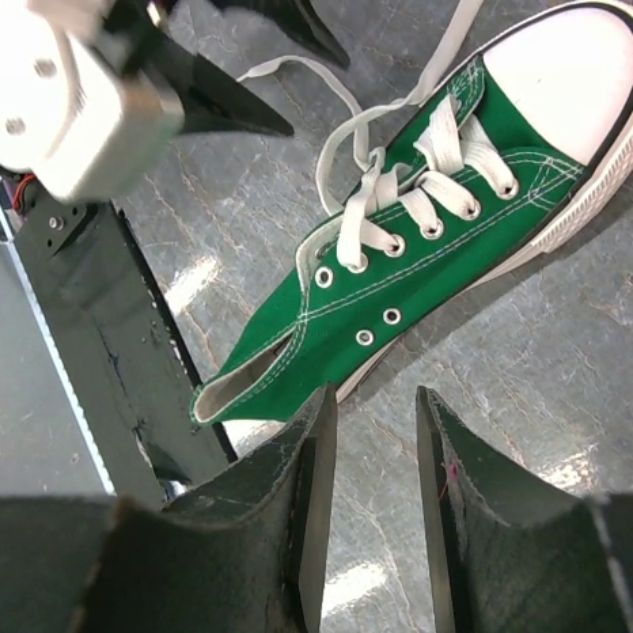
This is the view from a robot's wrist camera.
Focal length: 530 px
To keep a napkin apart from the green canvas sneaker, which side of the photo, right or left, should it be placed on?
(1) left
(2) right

(1)

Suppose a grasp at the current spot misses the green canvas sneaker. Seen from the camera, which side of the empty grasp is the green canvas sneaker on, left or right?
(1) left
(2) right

(2)

